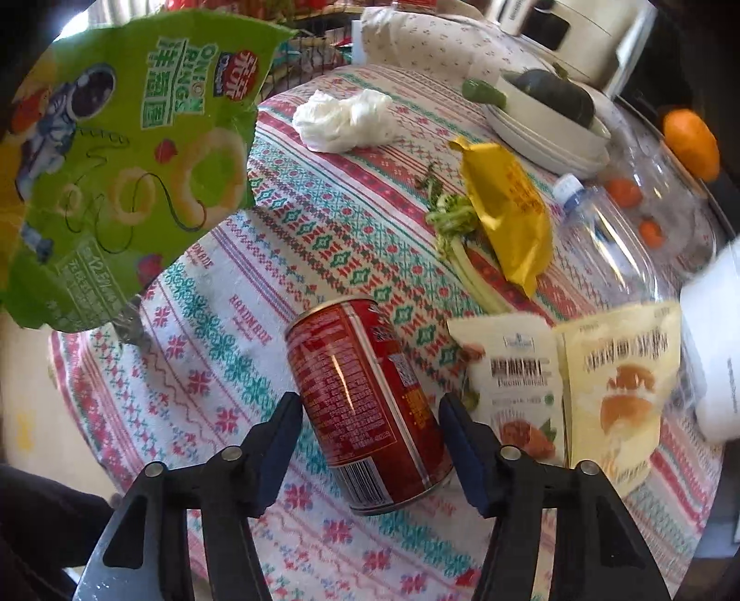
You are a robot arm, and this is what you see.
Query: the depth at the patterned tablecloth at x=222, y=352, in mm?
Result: Around 147 mm.
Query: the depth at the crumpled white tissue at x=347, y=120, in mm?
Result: Around 186 mm.
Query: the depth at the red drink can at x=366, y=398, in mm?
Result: Around 95 mm.
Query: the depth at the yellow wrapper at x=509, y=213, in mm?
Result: Around 148 mm.
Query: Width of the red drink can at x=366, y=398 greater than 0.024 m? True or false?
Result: True.
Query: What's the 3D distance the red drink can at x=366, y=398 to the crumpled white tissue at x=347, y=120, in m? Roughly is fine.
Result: Around 0.21 m.
